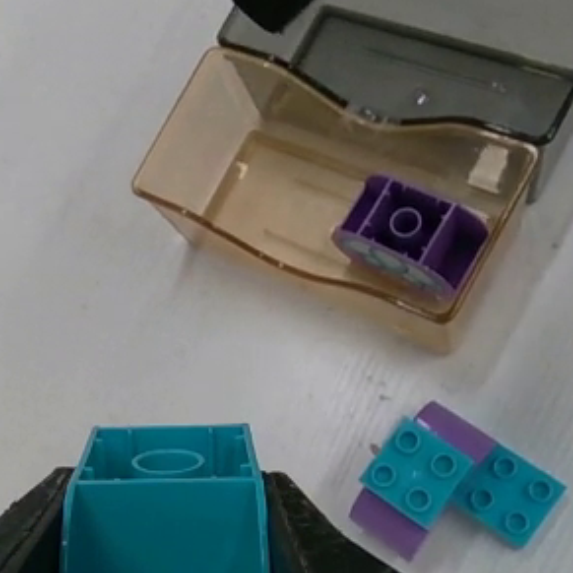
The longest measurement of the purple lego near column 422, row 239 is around 6.1 cm.
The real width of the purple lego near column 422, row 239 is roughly 3.8 cm.
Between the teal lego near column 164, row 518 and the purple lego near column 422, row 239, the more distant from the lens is the purple lego.
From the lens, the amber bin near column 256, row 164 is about 41.0 cm away.
